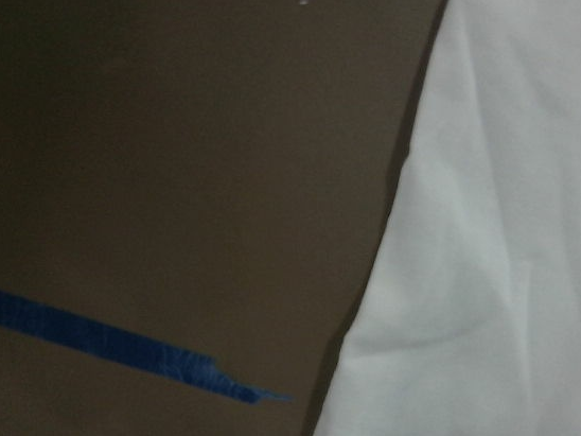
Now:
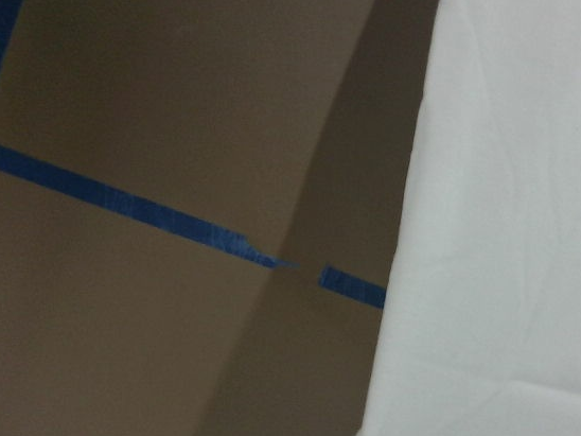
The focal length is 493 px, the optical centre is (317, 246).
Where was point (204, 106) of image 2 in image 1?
[147, 175]
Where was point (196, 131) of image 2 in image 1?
[137, 211]
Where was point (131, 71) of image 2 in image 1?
[40, 129]
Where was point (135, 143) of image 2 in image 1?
[48, 232]
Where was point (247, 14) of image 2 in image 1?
[208, 41]
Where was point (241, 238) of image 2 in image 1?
[207, 361]
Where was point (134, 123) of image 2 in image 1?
[45, 204]
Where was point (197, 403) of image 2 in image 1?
out of view
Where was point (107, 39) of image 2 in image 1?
[3, 85]
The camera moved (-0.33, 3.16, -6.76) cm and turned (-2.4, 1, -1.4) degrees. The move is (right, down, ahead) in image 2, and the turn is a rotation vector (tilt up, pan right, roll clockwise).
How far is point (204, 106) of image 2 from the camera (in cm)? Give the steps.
Match in image 1: (147, 175)
Lens distortion: small
Without the rotation = (147, 175) rotated by (2.4, -1, 1.4) degrees = (138, 149)
Parallax in x = 138 - 204 = -66 px
Pixels from centre = 138 - 317 = -179 px
Depth = (focal length * move right - pixels from centre * move ahead) / parallax = (493 * (-0.33) - (-179) * (-6.76)) / (-66) = (-162.69 - 1210.04) / (-66) = -1372.73 / (-66) = 20.8 cm
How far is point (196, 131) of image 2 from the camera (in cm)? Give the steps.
Match in image 1: (137, 211)
Lens distortion: small
Without the rotation = (137, 211) rotated by (2.4, -1, 1.4) degrees = (128, 185)
Parallax in x = 128 - 196 = -68 px
Pixels from centre = 128 - 317 = -189 px
Depth = (focal length * move right - pixels from centre * move ahead) / parallax = (493 * (-0.33) - (-189) * (-6.76)) / (-68) = (-162.69 - 1277.64) / (-68) = -1440.33 / (-68) = 21.2 cm
